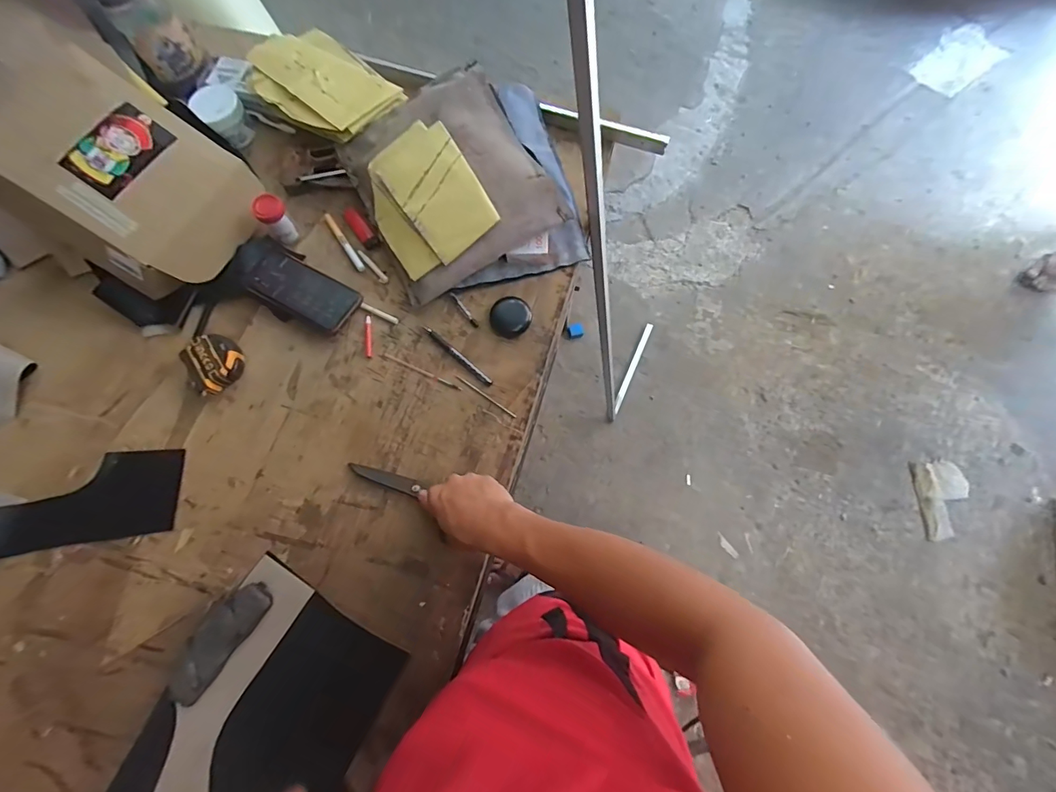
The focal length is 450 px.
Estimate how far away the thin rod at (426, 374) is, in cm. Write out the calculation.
Edge pixels: (381, 354), (460, 389)
True span ≈ 12.6 cm
Span in pixels = √((460 - 381)² + (389 - 354)²) = 86 px
Distance from the camera = focal length × true span / span in pixels = 450 × 12.6 / 86 = 65.9 cm
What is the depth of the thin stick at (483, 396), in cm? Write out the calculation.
Edge pixels: (455, 375), (516, 417)
True span ≈ 10.7 cm
Span in pixels = √((516 - 455)² + (417 - 375)²) = 74 px
Distance from the camera = focal length × true span / span in pixels = 450 × 10.7 / 74 = 65.1 cm
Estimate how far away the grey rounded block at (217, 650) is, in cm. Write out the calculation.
Edge pixels: (262, 582), (169, 699)
True span ≈ 18.5 cm
Span in pixels = √((262 - 169)² + (699 - 582)²) = 149 px
Distance from the camera = focal length × true span / span in pixels = 450 × 18.5 / 149 = 55.9 cm
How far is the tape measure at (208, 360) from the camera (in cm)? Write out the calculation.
Edge pixels: (196, 336), (223, 391)
True span ≈ 8.8 cm
Span in pixels = √((223 - 196)² + (391 - 336)²) = 61 px
Distance from the camera = focal length × true span / span in pixels = 450 × 8.8 / 61 = 64.9 cm
